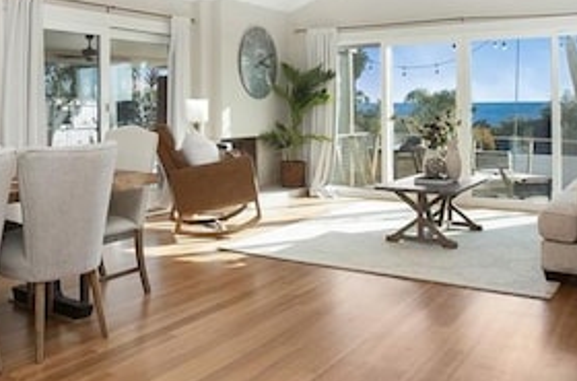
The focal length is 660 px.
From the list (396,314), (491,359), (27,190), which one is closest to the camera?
(27,190)

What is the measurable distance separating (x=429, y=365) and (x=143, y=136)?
2.19m

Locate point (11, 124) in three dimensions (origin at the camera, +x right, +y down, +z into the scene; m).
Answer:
(-2.30, -0.53, 5.17)

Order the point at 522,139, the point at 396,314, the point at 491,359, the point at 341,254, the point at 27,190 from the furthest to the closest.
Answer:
1. the point at 522,139
2. the point at 341,254
3. the point at 396,314
4. the point at 491,359
5. the point at 27,190

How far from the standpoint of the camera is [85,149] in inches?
118

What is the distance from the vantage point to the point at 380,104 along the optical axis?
8.53m

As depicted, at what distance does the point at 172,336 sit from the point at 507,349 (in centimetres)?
164

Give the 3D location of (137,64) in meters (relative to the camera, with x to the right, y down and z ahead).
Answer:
(-1.65, -1.36, 6.88)

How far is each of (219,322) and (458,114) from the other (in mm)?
5185

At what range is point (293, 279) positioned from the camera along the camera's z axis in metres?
4.67

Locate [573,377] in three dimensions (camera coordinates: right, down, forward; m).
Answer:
(1.19, 0.78, 3.22)

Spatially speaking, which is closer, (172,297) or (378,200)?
(172,297)

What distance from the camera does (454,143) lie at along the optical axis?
7974 millimetres

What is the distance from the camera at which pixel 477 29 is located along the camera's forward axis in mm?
7823

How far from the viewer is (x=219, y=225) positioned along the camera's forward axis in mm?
6341

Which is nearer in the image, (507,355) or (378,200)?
(507,355)

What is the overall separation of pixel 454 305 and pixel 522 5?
4.58 meters

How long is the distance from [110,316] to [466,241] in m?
3.31

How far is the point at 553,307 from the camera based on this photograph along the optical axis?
4.24m

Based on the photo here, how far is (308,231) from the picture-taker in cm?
626

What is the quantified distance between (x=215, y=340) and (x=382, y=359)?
2.64 ft

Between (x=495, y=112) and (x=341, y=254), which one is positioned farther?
(x=495, y=112)

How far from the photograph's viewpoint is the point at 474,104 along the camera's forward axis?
801cm
